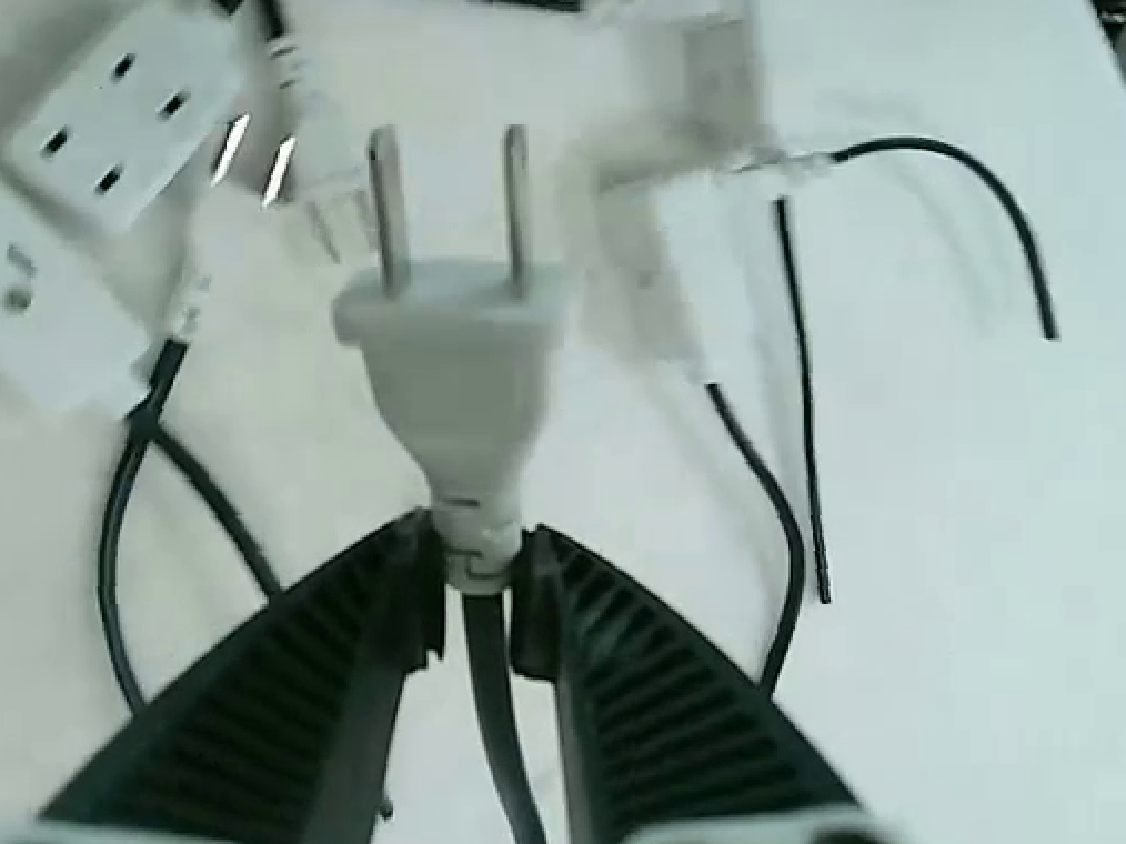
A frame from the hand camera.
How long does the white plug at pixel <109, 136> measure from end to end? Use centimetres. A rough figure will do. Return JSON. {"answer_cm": 5}
